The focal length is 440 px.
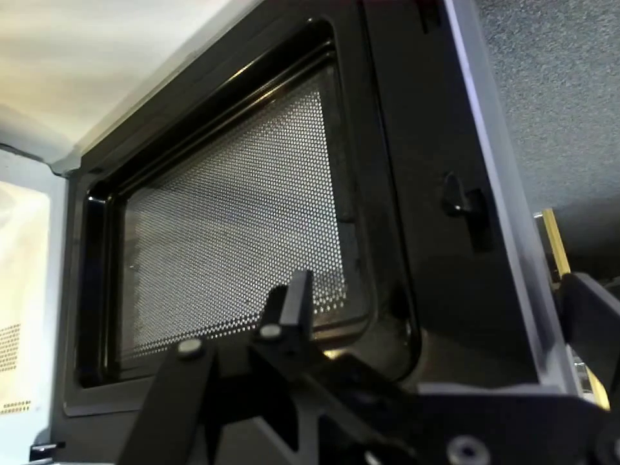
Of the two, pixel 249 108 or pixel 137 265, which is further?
pixel 137 265

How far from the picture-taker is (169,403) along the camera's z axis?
0.299ft

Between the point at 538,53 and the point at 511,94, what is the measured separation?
0.28m

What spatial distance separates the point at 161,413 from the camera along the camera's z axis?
0.291ft

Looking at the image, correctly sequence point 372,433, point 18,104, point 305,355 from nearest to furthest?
point 372,433 → point 305,355 → point 18,104

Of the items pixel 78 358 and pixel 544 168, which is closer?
pixel 78 358

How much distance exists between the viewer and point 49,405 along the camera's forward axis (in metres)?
0.36

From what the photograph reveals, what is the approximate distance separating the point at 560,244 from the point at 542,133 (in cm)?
236.6

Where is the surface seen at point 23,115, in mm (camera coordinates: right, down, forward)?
(-220, -90, 359)

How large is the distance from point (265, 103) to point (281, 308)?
0.18m

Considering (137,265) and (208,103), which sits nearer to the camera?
(208,103)

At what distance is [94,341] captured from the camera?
1.185ft

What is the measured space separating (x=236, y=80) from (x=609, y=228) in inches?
211.91

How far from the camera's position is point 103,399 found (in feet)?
1.03

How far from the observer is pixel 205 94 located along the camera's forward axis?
0.971 feet

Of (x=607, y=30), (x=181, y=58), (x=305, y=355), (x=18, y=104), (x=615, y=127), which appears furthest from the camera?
(x=615, y=127)

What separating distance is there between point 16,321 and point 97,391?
0.14m

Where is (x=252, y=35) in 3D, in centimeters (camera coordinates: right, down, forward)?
(-3.4, -11.8, 26.9)

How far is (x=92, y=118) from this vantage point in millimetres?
372

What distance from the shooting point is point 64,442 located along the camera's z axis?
0.34 metres

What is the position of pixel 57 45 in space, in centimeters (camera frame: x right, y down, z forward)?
(-16.0, -11.9, 29.5)

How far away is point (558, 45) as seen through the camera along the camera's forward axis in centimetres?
169.8

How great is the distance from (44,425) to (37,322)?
0.08 metres
